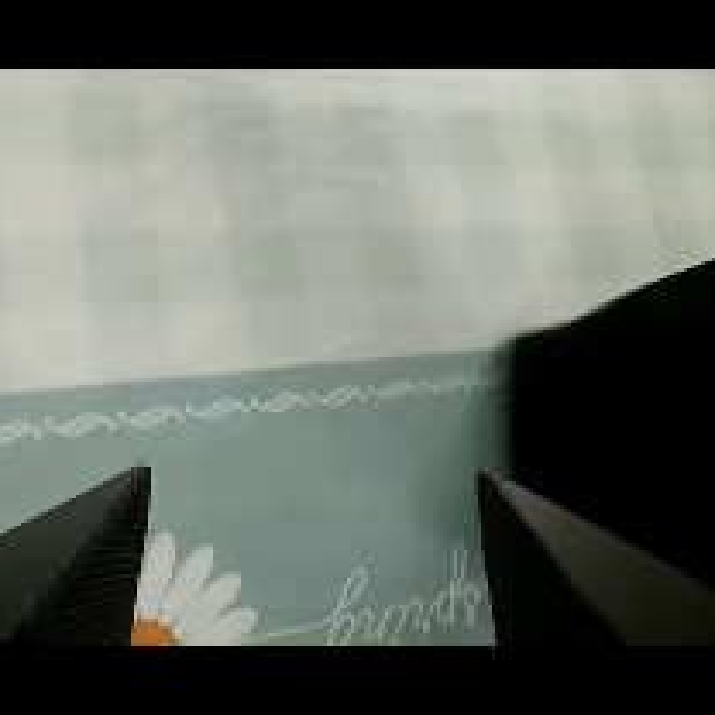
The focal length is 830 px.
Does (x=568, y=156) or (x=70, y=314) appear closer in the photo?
(x=70, y=314)

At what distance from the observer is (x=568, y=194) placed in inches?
21.90

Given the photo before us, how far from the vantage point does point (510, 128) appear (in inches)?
21.59

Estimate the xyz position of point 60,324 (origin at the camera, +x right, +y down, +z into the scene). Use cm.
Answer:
(-14.6, -1.6, 40.0)

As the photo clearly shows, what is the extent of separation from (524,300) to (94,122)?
272 millimetres

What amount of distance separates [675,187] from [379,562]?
0.353 metres

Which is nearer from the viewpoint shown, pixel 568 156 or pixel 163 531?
pixel 163 531

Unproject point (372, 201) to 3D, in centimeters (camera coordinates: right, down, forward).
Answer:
(0.9, -9.3, 49.2)

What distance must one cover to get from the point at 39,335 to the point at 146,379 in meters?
0.055

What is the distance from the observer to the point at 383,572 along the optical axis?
0.437 metres

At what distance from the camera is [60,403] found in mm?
391

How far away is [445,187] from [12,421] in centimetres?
28.9

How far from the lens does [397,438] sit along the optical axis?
460 mm

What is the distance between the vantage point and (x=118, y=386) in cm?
40.4

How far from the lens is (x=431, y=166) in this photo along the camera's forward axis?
20.29 inches

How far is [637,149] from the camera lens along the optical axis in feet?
1.943

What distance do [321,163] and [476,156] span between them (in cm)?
10.9

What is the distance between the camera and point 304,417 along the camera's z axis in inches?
17.35

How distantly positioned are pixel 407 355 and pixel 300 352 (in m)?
0.065

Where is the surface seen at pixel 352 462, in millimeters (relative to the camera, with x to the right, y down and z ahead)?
(-3, 57, 445)
